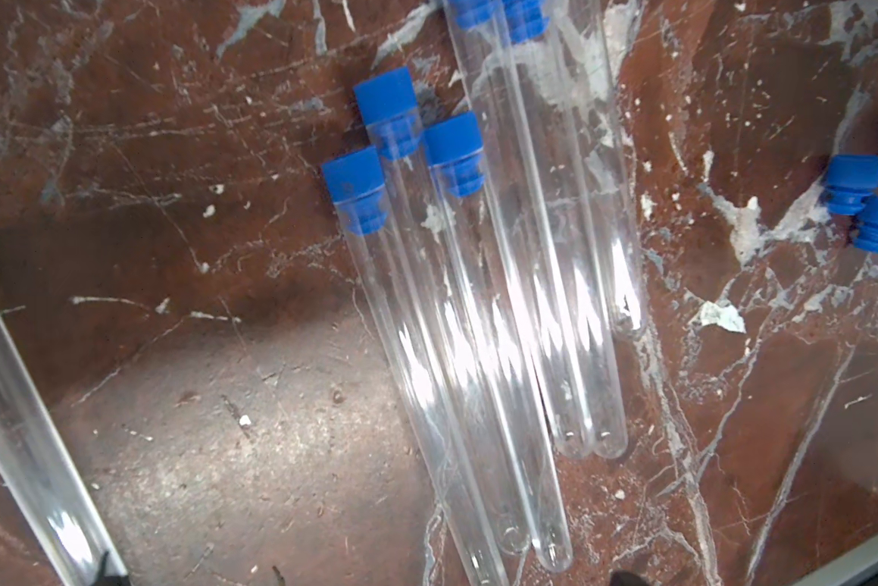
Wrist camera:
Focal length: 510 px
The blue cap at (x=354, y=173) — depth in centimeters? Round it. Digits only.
13

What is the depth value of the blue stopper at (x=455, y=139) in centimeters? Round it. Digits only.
14

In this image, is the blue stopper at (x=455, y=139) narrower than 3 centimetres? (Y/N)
Y.

